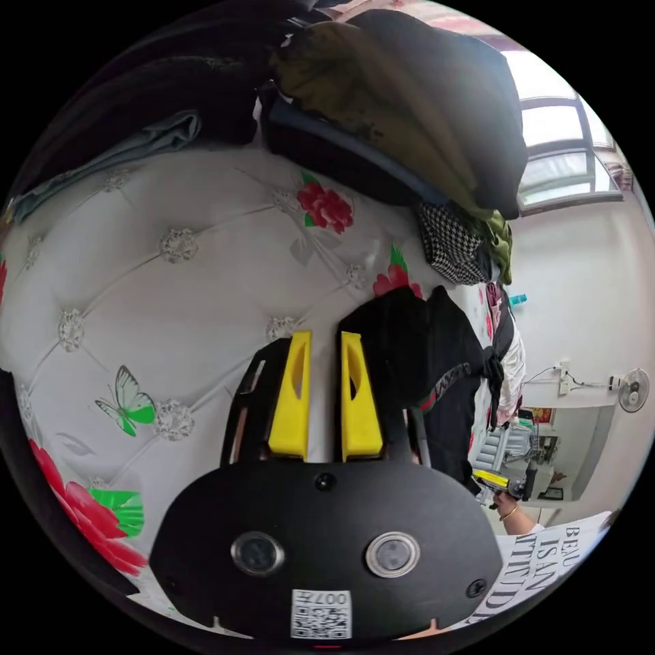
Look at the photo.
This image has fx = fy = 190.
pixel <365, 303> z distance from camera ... 0.239m
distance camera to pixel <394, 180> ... 0.220m
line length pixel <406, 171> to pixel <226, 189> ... 0.228m
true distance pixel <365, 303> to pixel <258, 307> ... 0.133m
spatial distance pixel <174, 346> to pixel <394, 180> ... 0.335m
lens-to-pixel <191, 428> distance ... 0.119m
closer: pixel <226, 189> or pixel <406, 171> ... pixel <226, 189>
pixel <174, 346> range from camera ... 0.120m
